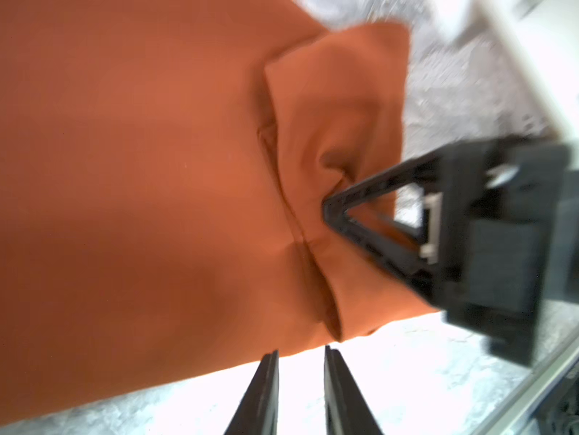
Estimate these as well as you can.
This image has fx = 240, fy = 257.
I want to know how far pixel (165,257) is from pixel (189,246). Measure in mm. Leave out the unit.

12

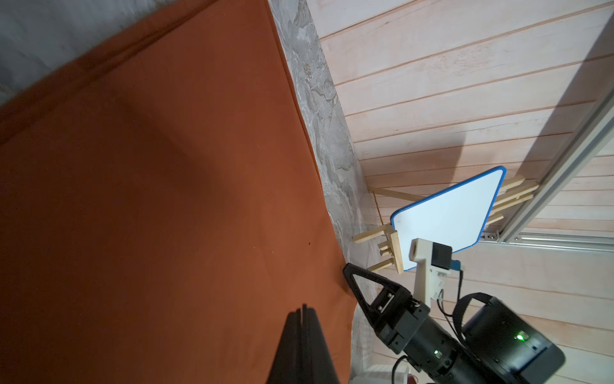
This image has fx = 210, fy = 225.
I want to know how far pixel (145,342) is from pixel (419,357). Measure in mm. Leave out the unit.

280

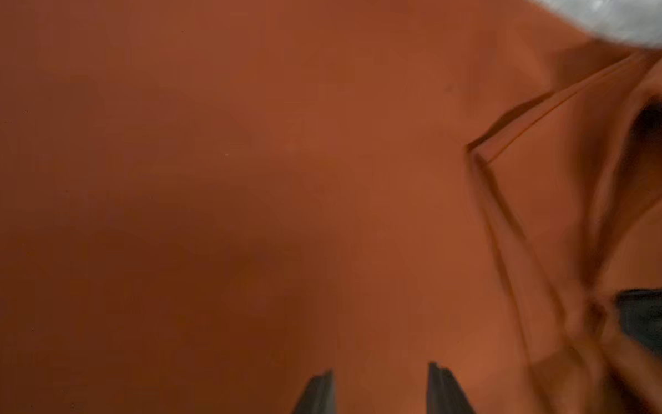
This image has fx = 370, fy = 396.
I want to know how far pixel (170,54) is from pixel (344,395). Measure in mm. Leave out the unit.

136

